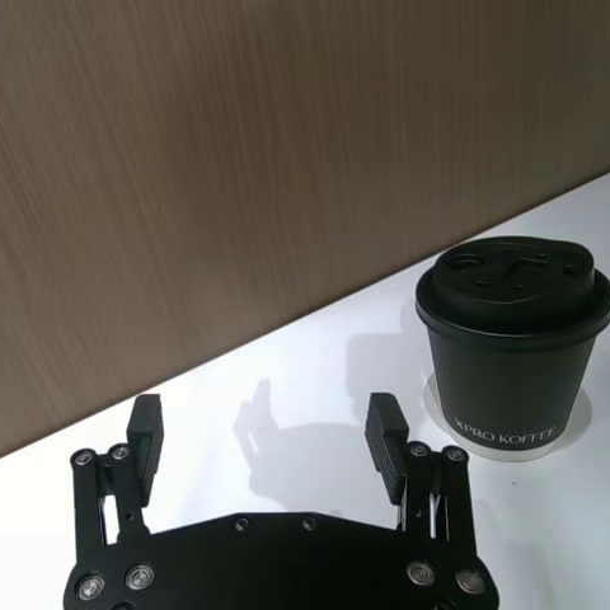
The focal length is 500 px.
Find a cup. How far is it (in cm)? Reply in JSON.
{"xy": [511, 364], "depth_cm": 22.7}
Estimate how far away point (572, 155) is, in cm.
54.0
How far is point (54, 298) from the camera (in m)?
0.344
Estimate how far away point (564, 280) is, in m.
0.217
